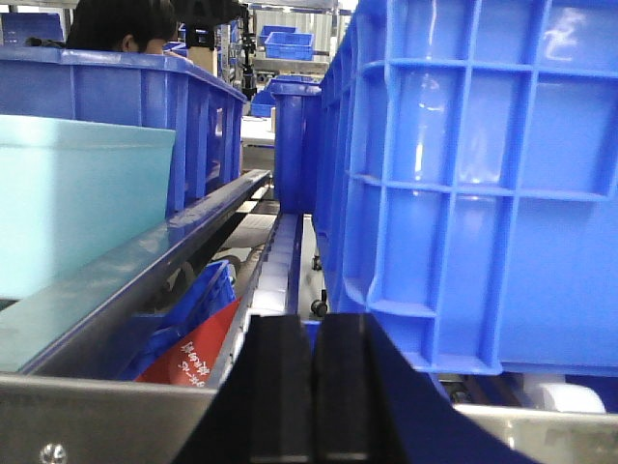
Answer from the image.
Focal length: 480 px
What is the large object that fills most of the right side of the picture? A plastic bin
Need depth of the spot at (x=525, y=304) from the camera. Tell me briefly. 227 mm from the camera.
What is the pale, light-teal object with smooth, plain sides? It looks like an open box or bin.
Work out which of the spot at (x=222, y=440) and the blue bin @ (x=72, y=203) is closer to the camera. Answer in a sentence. I'd say the spot at (x=222, y=440).
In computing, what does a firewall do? A firewall monitors network traffic and blocks connections that its security rules don't allow.
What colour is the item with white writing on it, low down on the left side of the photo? Red
